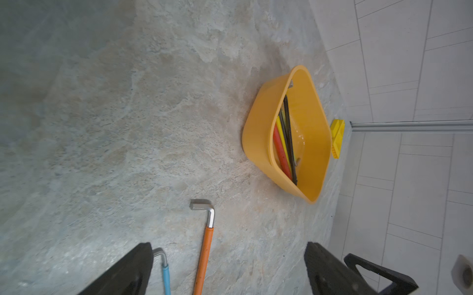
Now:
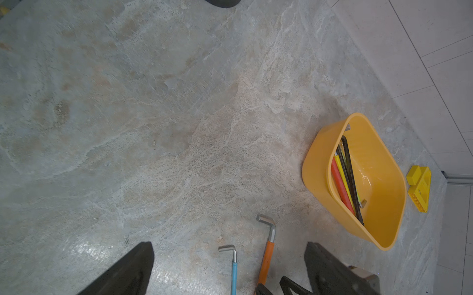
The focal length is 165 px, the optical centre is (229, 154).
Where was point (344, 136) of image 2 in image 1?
[285, 95]
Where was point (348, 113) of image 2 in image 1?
[290, 66]
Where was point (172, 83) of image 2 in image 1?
out of view
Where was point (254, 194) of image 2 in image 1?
[184, 178]
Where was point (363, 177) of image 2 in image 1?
[299, 136]
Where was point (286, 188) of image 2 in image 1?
[225, 161]
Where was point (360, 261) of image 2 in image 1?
[292, 212]
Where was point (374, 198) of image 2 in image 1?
[306, 155]
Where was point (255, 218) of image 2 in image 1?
[188, 207]
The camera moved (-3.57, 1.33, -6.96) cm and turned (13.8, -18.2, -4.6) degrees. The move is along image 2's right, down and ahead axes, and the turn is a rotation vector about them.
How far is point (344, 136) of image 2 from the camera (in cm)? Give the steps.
Match in image 1: (285, 95)
Lens distortion: small
Corrected for the turn = (285, 95) rotated by (-13.8, 18.2, 4.6) degrees = (351, 138)
Parallax in x = 351 − 344 = 7 px, too small to triangulate
Estimated depth ≈ 34.7 cm
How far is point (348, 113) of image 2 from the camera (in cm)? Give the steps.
Match in image 1: (290, 66)
Lens distortion: small
Corrected for the turn = (290, 66) rotated by (-13.8, 18.2, 4.6) degrees = (356, 108)
Parallax in x = 356 − 348 = 8 px, too small to triangulate
Estimated depth ≈ 39.0 cm
